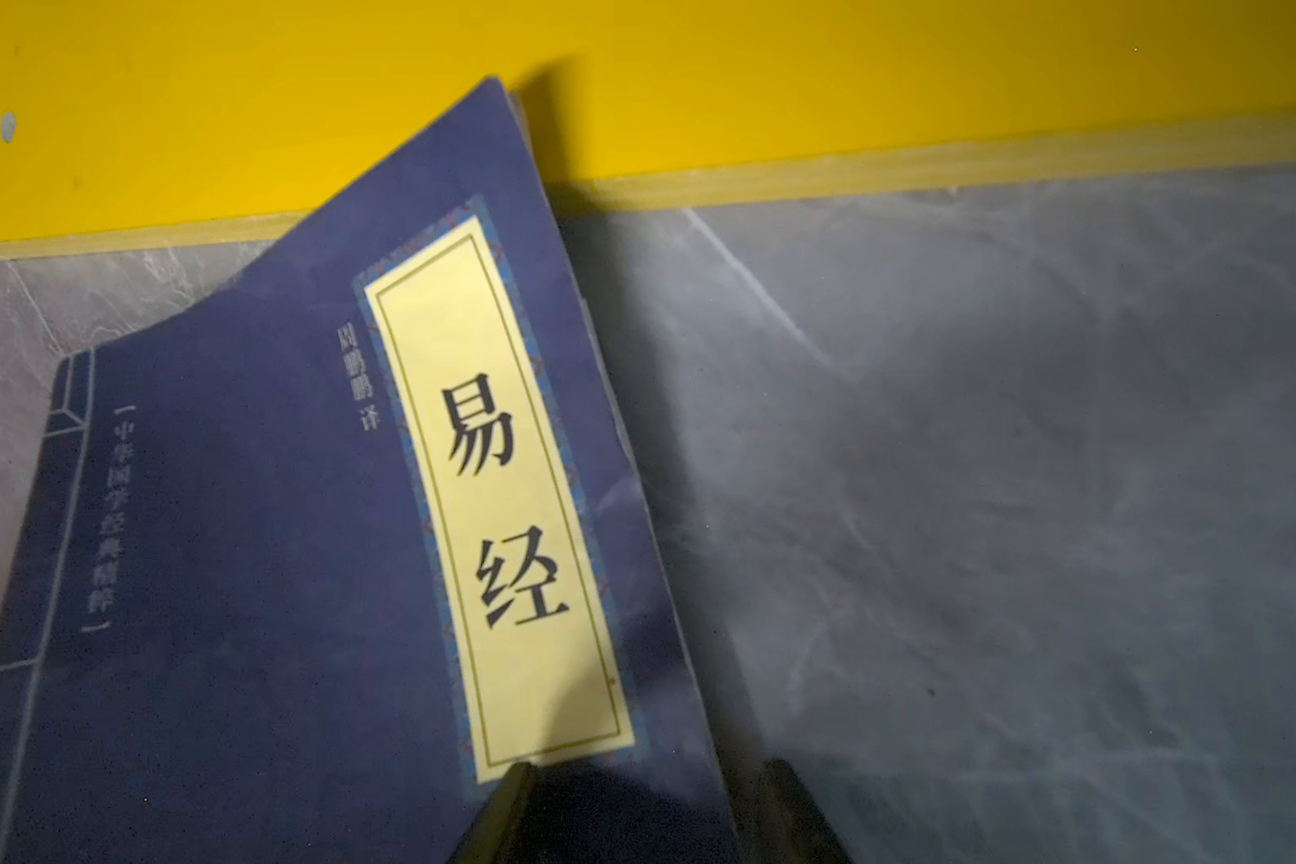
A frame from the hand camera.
- the yellow label overall length (meters): 0.096
- 3D dist the yellow label at (538, 666) to the book at (336, 591) (meters): 0.051
- depth at the yellow label (meters): 0.101
